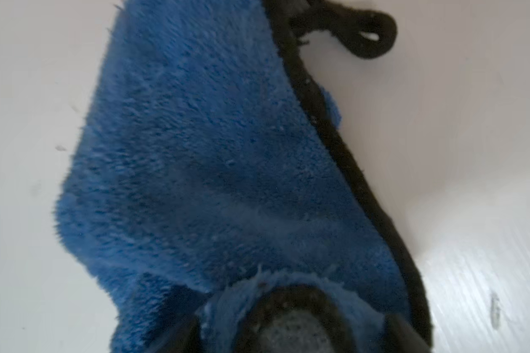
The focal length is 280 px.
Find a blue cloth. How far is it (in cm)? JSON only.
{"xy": [206, 190], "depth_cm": 10.7}
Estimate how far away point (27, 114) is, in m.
0.176
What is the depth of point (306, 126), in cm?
10.5
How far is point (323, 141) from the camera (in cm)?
10.6
